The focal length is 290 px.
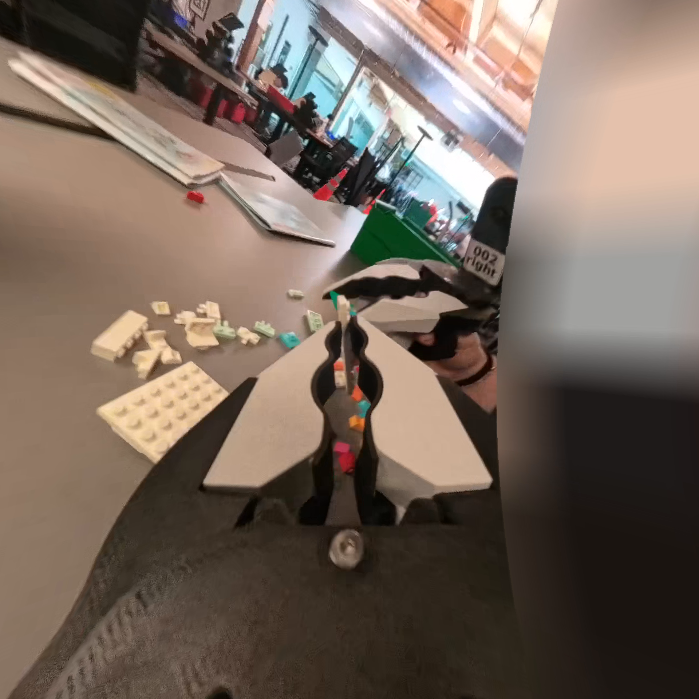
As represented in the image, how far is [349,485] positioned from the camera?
18.3 cm

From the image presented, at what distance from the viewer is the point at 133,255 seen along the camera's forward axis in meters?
0.212

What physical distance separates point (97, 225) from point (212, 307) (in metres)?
0.099

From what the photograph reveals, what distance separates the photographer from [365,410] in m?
0.243

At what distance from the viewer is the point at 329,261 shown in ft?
1.527

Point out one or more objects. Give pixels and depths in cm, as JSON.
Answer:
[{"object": "grey table", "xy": [113, 242], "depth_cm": 20.7}]

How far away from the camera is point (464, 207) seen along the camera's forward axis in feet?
16.028

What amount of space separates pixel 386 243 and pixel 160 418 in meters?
0.514

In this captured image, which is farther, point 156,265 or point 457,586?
point 156,265

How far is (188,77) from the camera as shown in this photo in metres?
4.217

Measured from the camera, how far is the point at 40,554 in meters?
0.093

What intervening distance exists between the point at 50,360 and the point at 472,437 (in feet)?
0.578

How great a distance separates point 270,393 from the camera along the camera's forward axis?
8.8cm

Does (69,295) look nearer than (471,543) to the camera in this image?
No

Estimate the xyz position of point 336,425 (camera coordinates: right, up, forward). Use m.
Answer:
(-0.010, -0.055, 0.214)

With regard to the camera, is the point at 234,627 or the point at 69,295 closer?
the point at 234,627

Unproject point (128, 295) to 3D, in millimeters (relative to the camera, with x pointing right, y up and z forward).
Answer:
(-138, 34, 184)
